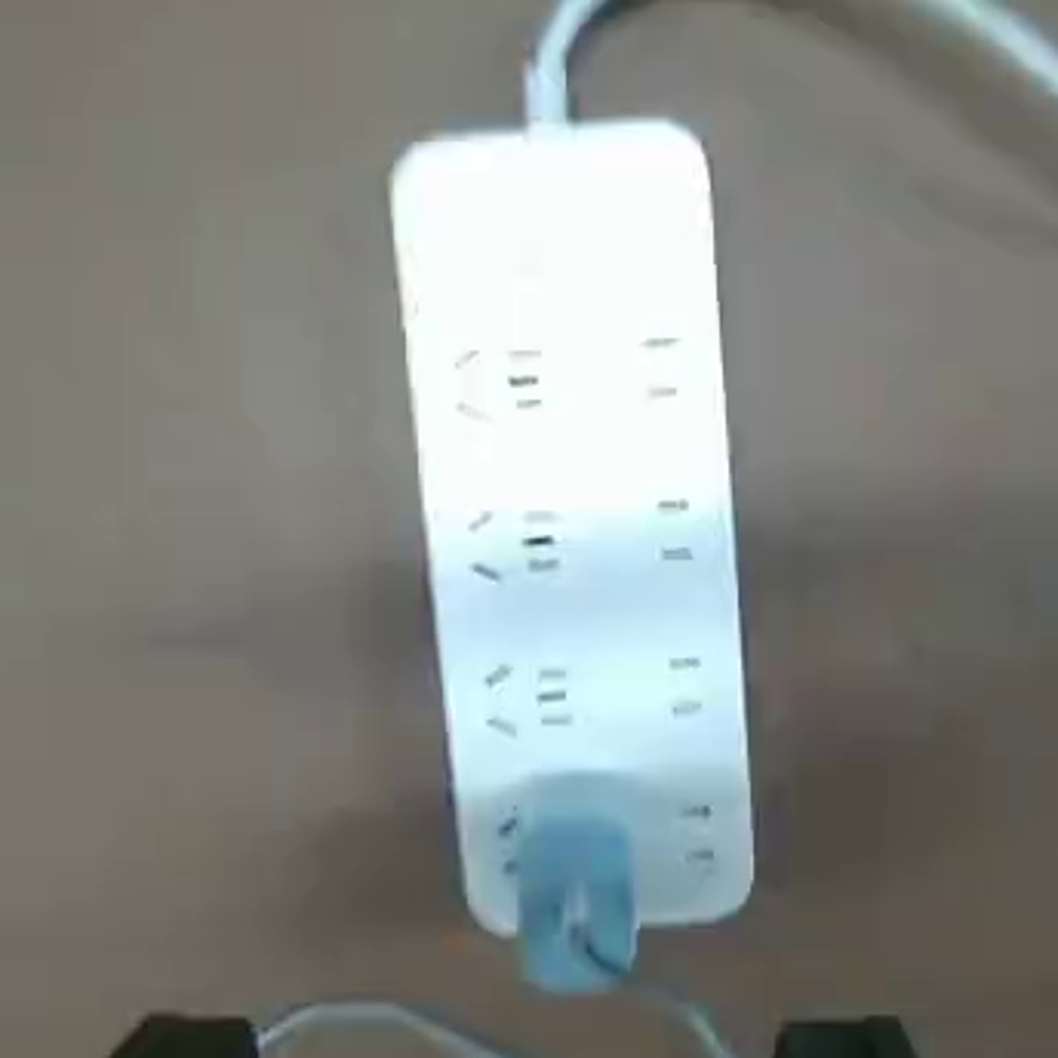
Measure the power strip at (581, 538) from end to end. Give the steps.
Actual size ≈ 18.5 cm
Edges: (545, 129), (607, 830)
Size in the image = √((607 − 545)² + (830 − 129)²) = 704 px
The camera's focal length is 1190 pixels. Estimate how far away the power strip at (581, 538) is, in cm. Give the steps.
Depth = focal length × actual size ÷ size in the image = 1190 × 18.5 ÷ 704 = 31.3 cm
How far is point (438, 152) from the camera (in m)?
0.303
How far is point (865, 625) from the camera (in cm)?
34.3
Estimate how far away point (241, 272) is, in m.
0.324
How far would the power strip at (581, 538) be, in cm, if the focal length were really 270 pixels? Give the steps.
Depth = focal length × actual size ÷ size in the image = 270 × 18.5 ÷ 704 = 7.1 cm
